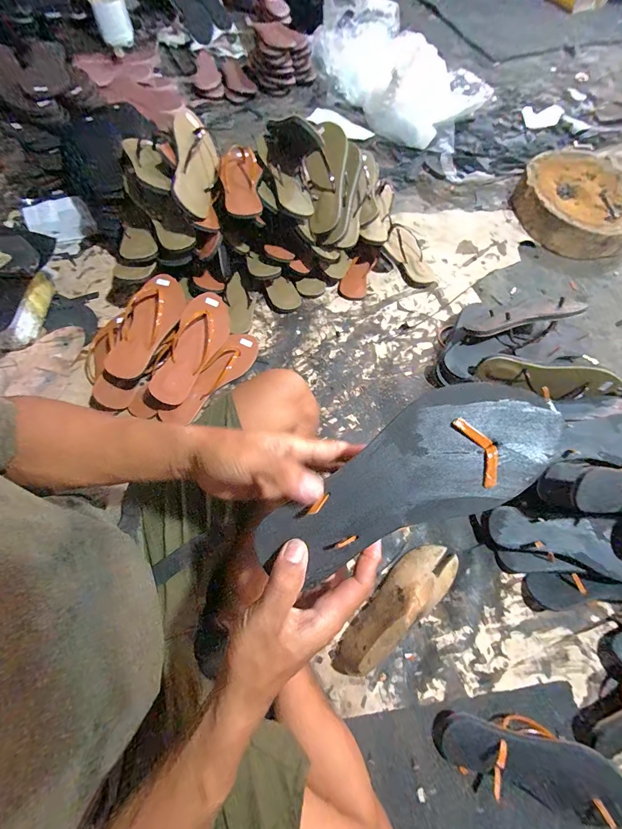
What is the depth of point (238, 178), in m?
0.662
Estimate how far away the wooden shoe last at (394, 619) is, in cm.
51.8
